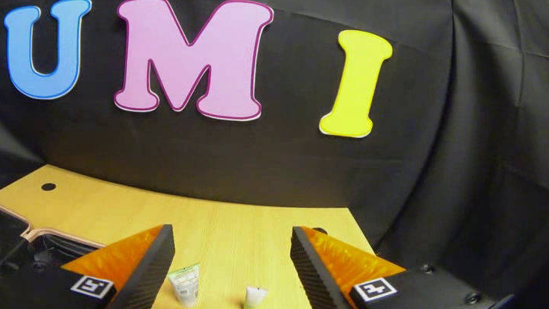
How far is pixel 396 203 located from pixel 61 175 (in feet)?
4.02

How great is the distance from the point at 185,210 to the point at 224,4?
0.64 m

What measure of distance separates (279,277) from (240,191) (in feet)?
1.03

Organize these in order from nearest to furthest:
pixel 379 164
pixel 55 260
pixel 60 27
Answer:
pixel 55 260, pixel 60 27, pixel 379 164

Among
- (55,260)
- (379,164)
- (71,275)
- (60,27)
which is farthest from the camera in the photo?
(379,164)

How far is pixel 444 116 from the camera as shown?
674 millimetres

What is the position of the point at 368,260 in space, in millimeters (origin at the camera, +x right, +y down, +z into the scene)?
(48, 60, 105)

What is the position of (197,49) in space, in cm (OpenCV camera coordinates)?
(-17.0, -26.7, 48.9)

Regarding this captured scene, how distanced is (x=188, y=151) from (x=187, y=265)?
33.4 cm

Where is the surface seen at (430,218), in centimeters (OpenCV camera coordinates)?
(55.4, 27.4, 71.9)

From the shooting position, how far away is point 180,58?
493 mm

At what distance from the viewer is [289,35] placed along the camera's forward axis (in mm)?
509

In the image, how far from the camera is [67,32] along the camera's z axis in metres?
0.39

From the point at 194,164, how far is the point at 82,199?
0.39 m

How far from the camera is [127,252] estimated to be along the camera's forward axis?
0.10 m

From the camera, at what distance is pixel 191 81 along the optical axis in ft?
1.72

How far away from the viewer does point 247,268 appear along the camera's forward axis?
1.693 ft

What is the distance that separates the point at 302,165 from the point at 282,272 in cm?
32.7

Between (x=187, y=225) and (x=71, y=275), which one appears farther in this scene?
(x=187, y=225)

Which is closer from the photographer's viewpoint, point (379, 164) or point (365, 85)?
point (365, 85)

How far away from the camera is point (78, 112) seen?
0.52 m

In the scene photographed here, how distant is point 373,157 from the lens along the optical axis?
2.297ft

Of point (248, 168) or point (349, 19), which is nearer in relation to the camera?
point (349, 19)
